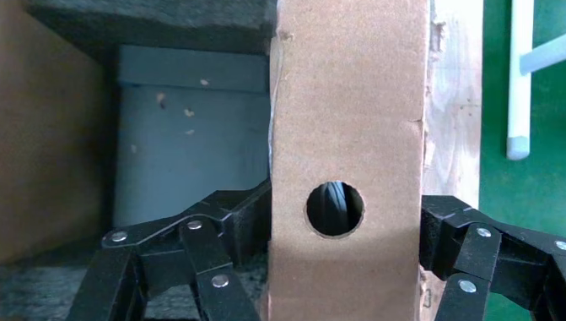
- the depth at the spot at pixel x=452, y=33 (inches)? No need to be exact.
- 15 inches
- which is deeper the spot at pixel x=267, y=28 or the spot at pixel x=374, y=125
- The spot at pixel x=267, y=28
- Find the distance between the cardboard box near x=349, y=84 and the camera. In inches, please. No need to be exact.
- 5 inches
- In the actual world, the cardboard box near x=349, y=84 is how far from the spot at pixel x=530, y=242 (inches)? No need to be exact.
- 3 inches
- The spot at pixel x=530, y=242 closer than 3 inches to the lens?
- No
